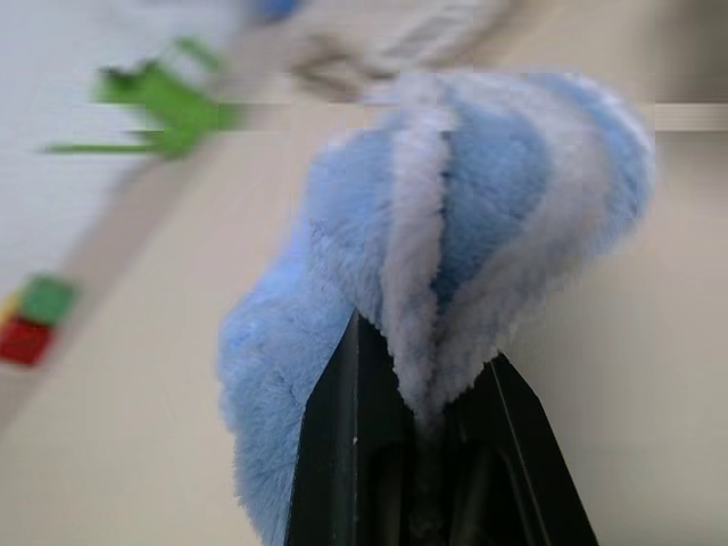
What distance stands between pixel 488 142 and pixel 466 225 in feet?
0.058

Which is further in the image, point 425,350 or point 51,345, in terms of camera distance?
point 51,345

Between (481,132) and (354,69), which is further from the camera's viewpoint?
(354,69)

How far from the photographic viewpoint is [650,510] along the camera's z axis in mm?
100

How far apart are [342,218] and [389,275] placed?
2.0 cm

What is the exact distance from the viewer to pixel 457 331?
0.066 metres

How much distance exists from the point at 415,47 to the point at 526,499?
212 mm

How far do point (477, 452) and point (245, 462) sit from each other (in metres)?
0.053

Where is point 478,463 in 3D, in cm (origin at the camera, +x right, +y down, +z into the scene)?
(1.6, 2.6, 6.0)

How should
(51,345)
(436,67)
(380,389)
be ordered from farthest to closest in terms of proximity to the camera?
(51,345) → (436,67) → (380,389)

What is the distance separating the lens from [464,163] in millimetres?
76

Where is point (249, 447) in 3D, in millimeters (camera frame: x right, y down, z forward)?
(-22, 37, 93)

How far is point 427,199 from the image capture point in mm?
71

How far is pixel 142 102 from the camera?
1.365 ft

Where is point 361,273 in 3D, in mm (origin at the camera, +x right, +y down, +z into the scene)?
(1, 0, 69)

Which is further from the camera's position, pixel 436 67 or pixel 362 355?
pixel 436 67

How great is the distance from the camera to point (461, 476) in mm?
61

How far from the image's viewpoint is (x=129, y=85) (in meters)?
0.408

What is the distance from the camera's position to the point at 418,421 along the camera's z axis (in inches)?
2.49

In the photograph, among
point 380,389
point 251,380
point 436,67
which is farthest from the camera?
point 436,67

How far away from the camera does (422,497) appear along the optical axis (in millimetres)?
64

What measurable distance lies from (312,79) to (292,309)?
0.916 feet
